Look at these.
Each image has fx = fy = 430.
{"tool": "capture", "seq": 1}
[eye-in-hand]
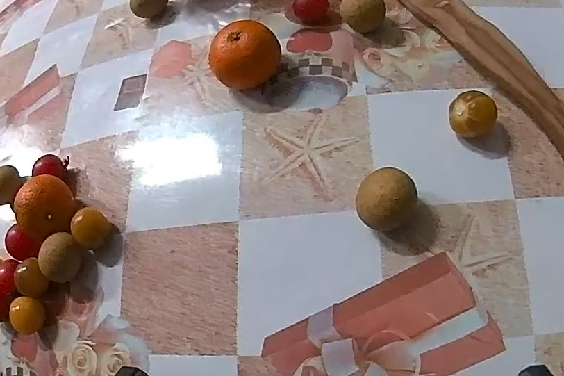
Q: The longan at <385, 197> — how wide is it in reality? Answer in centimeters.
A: 2.7
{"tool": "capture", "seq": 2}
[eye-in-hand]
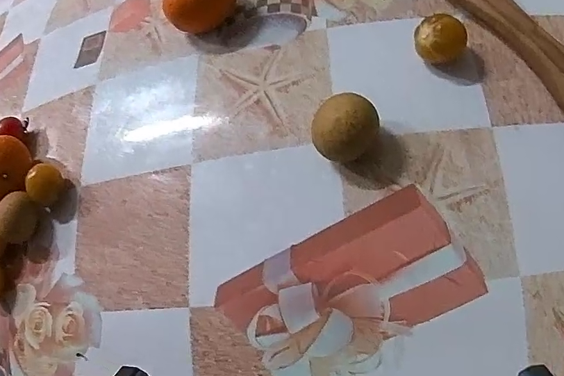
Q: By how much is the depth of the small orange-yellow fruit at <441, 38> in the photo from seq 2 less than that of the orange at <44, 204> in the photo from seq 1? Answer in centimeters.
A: 3.1
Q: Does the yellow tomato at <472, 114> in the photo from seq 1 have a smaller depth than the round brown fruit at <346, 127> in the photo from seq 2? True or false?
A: False
